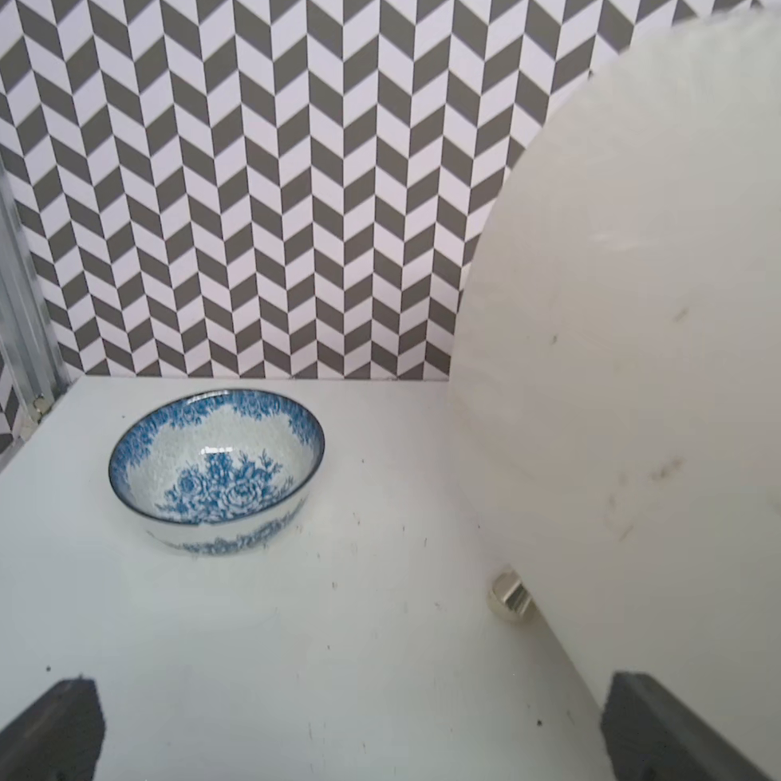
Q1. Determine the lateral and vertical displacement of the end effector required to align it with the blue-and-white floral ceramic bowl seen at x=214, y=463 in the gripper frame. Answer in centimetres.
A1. left 7.0 centimetres, down 11.5 centimetres

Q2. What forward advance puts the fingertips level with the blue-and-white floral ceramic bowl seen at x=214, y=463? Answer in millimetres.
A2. around 228 millimetres

